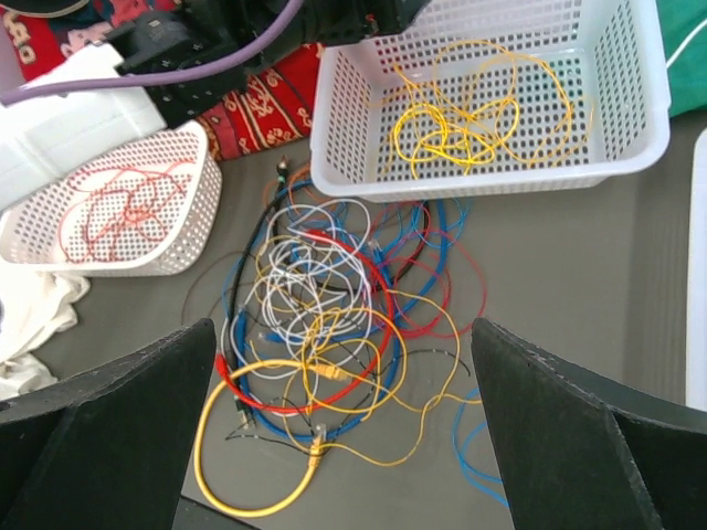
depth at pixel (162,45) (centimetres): 30.1
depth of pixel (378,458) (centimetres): 44.7
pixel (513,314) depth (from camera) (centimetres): 46.4
